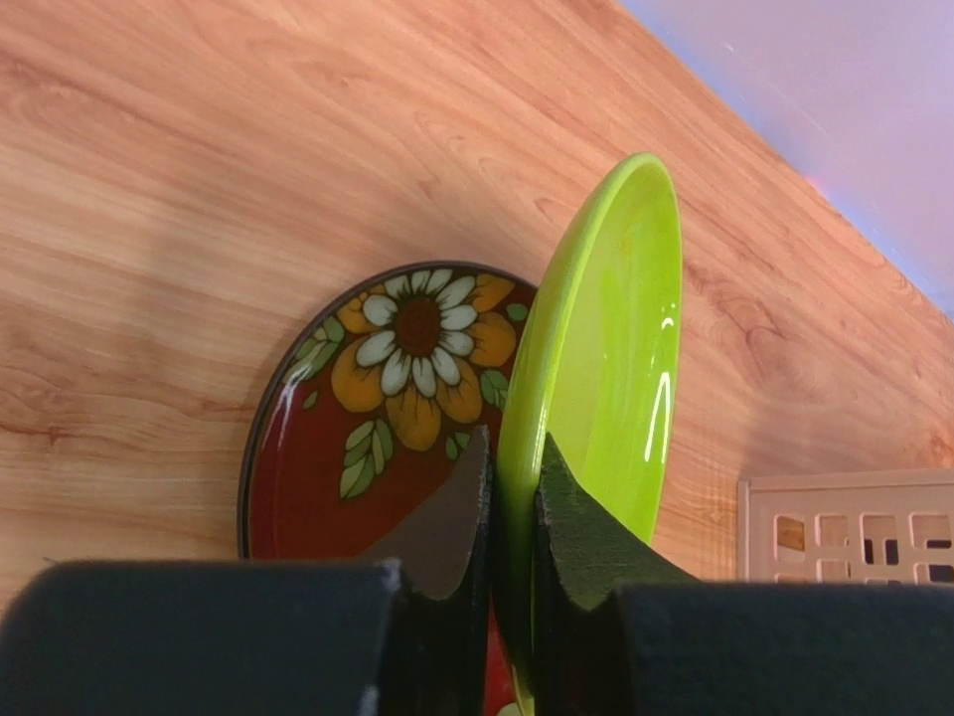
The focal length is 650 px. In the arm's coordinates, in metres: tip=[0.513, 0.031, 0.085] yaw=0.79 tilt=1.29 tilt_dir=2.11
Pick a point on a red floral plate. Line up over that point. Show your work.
Red floral plate: pixel (380, 403)
Where the gripper would land: (381, 475)
Offset right in the picture ≈ -0.003 m
Offset up in the picture ≈ 0.021 m
Picture right, in the arm's axes = (cos(yaw), sin(yaw)) = (cos(0.79), sin(0.79)) = (0.704, 0.710)
Picture up, in the arm's axes = (-sin(yaw), cos(yaw)) = (-0.710, 0.704)
Move = offset right × picture right + offset up × picture up = -0.003 × (0.704, 0.710) + 0.021 × (-0.710, 0.704) = (-0.017, 0.013) m
Target = tip + move = (0.513, 0.031) + (-0.017, 0.013) = (0.496, 0.044) m
Distance to move = √((-0.017)² + 0.013²) = 0.021 m
Lined up to begin with (within 0.02 m)? 0.021 ≥ 0.02, so no
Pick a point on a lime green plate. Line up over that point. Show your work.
Lime green plate: pixel (603, 374)
Where the gripper would land: (381, 475)
Offset right in the picture ≈ 0.050 m
Offset up in the picture ≈ 0.031 m
Picture right, in the arm's axes = (cos(yaw), sin(yaw)) = (cos(0.79), sin(0.79)) = (0.704, 0.710)
Picture up, in the arm's axes = (-sin(yaw), cos(yaw)) = (-0.710, 0.704)
Move = offset right × picture right + offset up × picture up = 0.050 × (0.704, 0.710) + 0.031 × (-0.710, 0.704) = (0.013, 0.057) m
Target = tip + move = (0.513, 0.031) + (0.013, 0.057) = (0.526, 0.088) m
Distance to move = √(0.013² + 0.057²) = 0.058 m
Lined up to begin with (within 0.02 m)? 0.058 ≥ 0.02, so no
